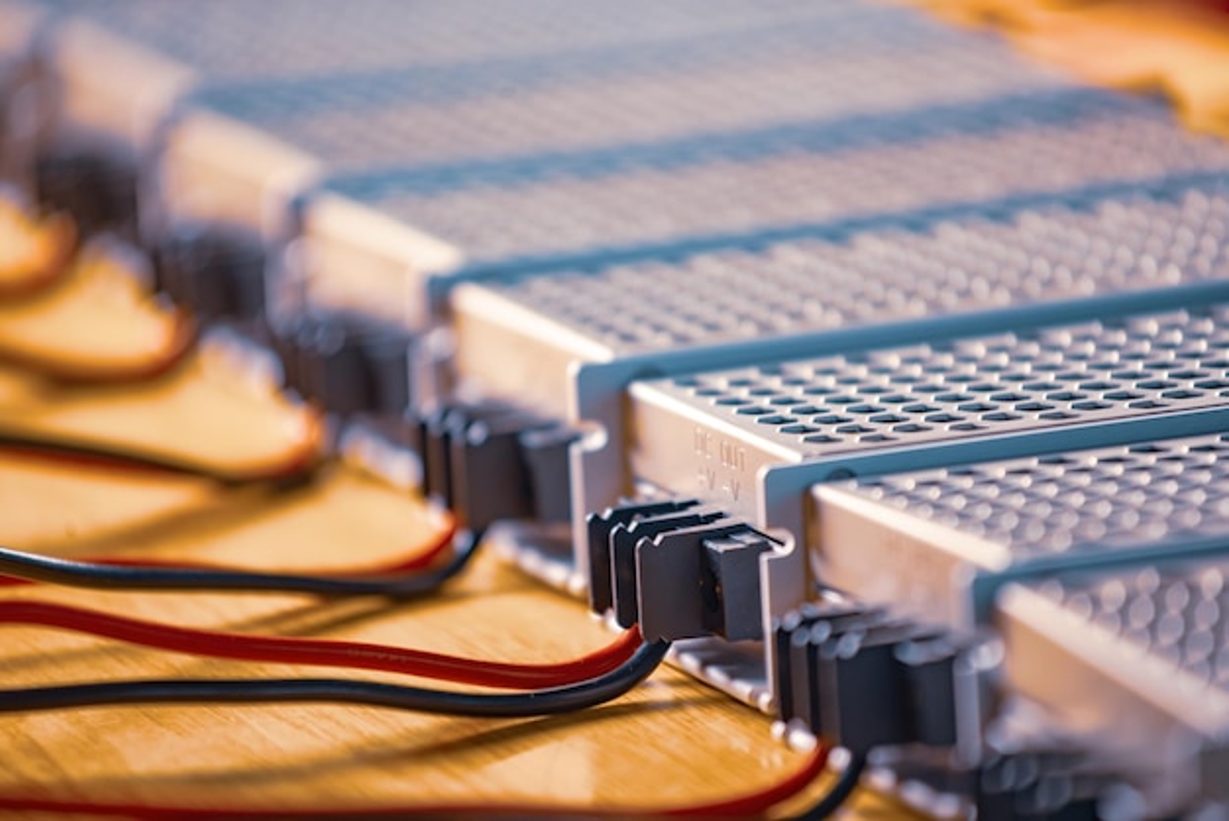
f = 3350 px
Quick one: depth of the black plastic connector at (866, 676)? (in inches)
About 14.7 in.
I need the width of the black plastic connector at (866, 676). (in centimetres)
About 2.1 cm.
